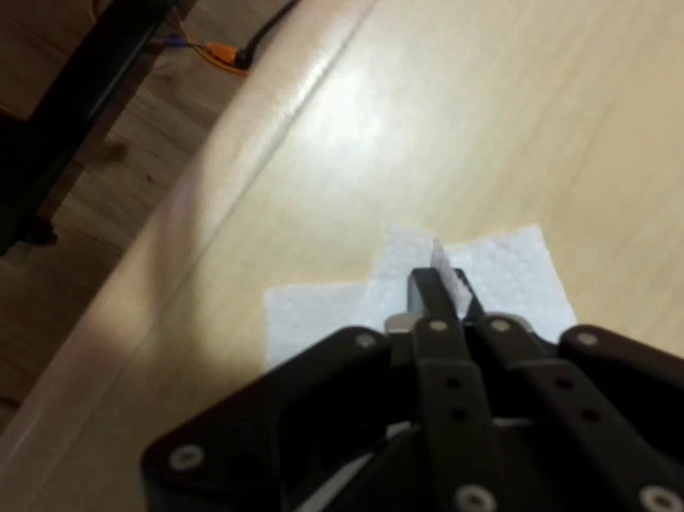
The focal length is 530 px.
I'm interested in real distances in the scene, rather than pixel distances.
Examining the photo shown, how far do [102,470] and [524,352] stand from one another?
14.5 centimetres

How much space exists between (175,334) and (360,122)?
3.79 inches

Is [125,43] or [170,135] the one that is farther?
[170,135]

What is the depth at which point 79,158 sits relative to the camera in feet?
3.16

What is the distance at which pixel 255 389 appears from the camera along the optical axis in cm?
10.4

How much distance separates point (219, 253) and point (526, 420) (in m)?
0.12

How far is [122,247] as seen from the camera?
96.3 cm

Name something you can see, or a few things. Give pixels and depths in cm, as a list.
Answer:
- table (640, 117): 18.4 cm
- white napkin (510, 272): 17.9 cm

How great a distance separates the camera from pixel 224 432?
0.09 meters

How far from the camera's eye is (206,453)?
87 mm

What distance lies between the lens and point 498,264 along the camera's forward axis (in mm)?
179

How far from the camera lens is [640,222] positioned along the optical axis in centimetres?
18.2

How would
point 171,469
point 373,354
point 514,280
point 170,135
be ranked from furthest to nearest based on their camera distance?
point 170,135 > point 514,280 > point 373,354 > point 171,469

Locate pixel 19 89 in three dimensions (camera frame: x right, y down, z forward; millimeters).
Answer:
(-559, -289, 925)

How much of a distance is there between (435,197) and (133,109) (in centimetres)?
92.2

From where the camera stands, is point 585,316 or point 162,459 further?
point 585,316

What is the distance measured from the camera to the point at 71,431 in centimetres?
18.0

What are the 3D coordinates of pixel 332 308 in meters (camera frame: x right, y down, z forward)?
(-0.003, 0.018, 0.180)
